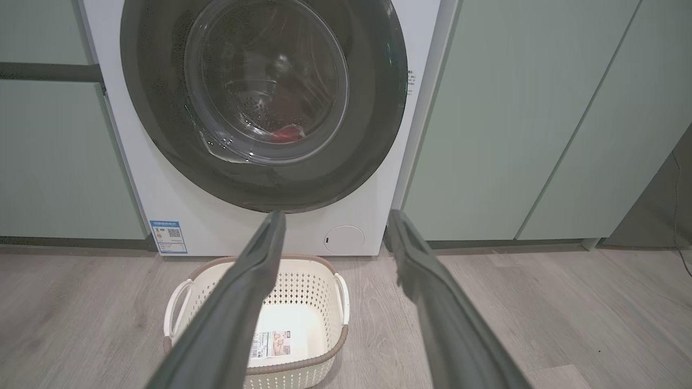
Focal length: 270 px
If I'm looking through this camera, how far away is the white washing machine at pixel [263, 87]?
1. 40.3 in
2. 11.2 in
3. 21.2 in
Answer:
3.
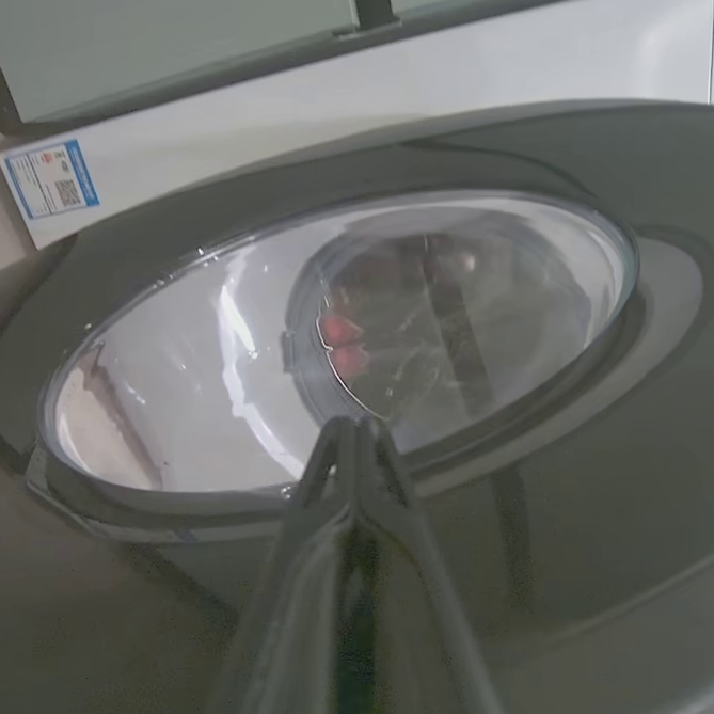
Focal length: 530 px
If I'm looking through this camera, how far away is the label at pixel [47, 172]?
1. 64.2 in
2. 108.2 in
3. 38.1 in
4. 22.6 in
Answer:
4.
